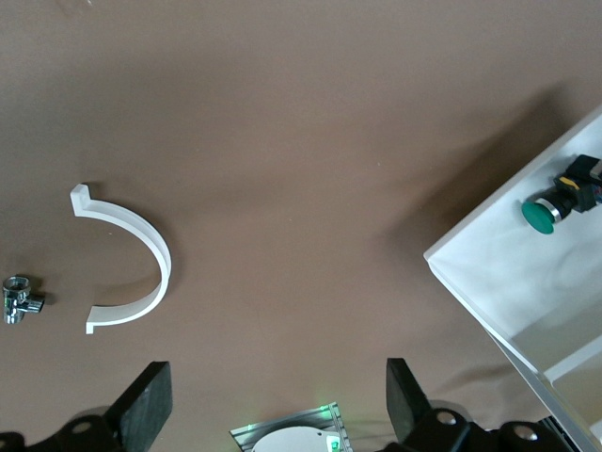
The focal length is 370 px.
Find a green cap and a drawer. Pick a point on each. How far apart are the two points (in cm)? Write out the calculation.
Green cap: at (540, 216), depth ≈ 35.4 cm
Drawer: at (527, 292), depth ≈ 44.6 cm
Offset in the image plane ≈ 10.1 cm
Depth offset = 44.6 - 35.4 = 9.2 cm
Total distance = sqrt(offset in the image plane^2 + depth offset^2) = sqrt(10.1^2 + 9.2^2) = 13.7 cm
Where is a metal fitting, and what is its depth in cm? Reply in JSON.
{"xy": [19, 299], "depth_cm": 41.0}
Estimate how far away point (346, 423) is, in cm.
67.0
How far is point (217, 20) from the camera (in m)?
0.309
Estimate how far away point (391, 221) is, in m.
0.446
